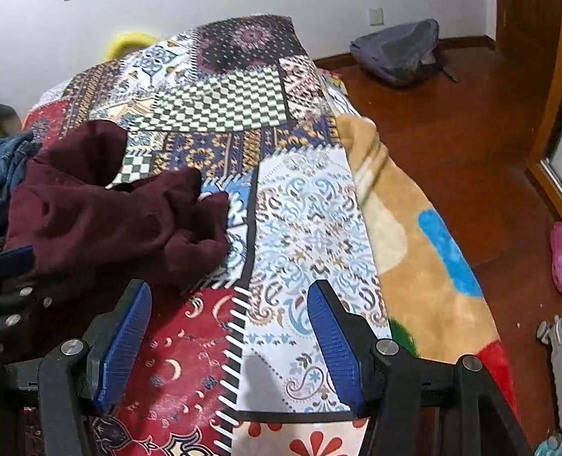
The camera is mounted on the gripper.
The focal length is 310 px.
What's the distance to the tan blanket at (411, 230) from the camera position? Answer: Around 26.7 centimeters
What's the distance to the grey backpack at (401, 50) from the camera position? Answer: Around 114.1 centimeters
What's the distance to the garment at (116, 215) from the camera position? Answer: Around 17.6 centimeters
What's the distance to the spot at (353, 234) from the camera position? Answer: Around 25.9 centimeters
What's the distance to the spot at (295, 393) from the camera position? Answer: Around 16.4 centimeters
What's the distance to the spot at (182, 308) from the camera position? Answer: Around 21.0 centimeters
